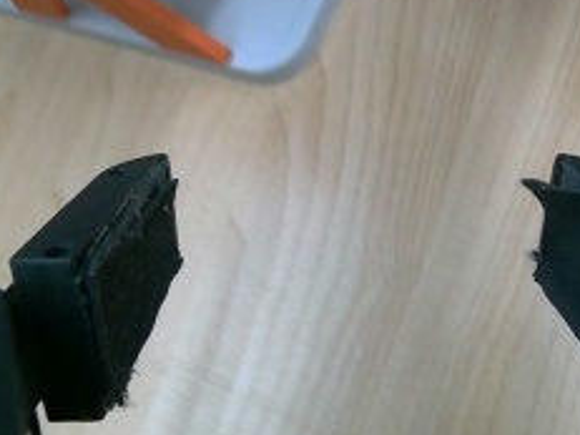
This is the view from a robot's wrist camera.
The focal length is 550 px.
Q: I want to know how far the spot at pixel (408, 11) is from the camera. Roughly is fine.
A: about 23cm
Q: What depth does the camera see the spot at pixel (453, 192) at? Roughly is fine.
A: about 20cm
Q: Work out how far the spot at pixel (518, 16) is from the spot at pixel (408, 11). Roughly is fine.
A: about 5cm
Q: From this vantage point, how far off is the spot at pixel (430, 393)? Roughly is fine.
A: about 19cm
